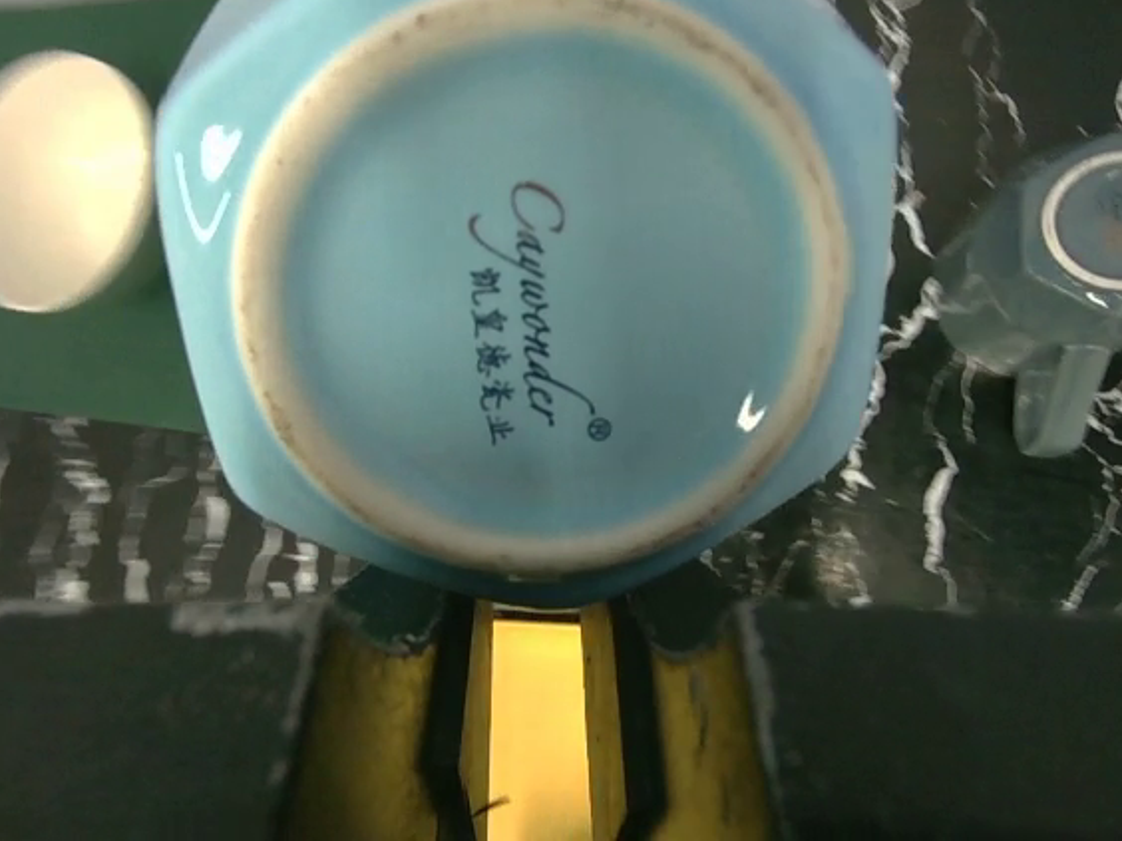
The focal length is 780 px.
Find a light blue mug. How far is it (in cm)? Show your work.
Pixel: (526, 164)
Opposite edges: (166, 246), (888, 246)
Size in the image = 888 − 166 = 722 px
Actual size ≈ 6.4 cm
Depth = focal length × actual size / size in the image = 780 × 6.4 / 722 = 6.9 cm
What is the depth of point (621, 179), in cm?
6.6
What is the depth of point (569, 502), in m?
0.075
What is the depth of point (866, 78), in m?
0.068
